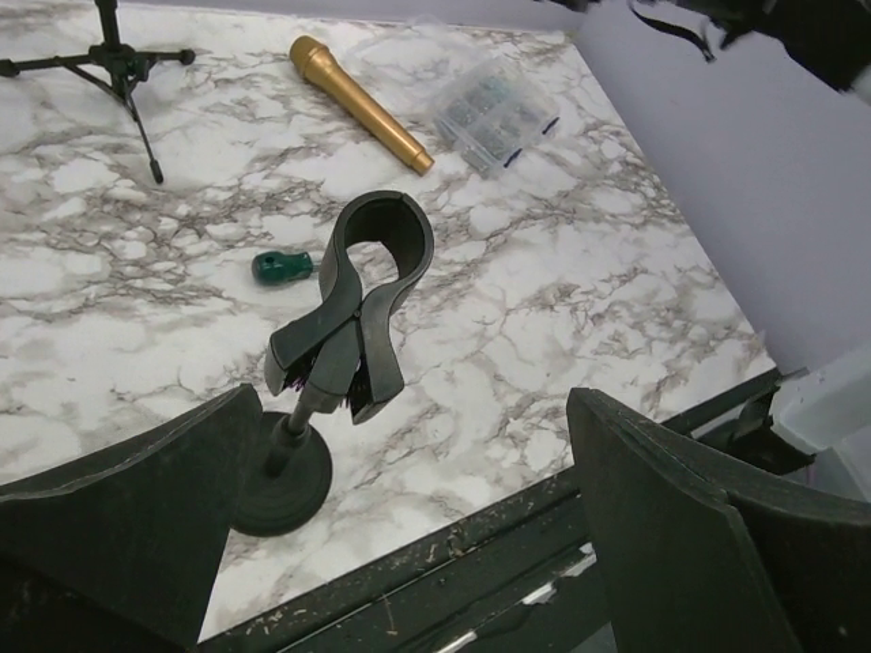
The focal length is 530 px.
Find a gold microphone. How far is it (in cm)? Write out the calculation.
Position in the image: (313, 60)
Endpoints: (294, 41), (425, 172)
Apparent size = √((425 − 294)² + (172 − 41)²) = 185 px
Actual size ≈ 23.3 cm
Distance = focal length × actual size ÷ apparent size = 530 × 23.3 ÷ 185 = 66.8 cm
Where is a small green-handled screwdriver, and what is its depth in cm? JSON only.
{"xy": [274, 268], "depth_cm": 53.4}
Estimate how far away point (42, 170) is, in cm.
51.9
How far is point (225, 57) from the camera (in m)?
0.668
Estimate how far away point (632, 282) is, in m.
0.776
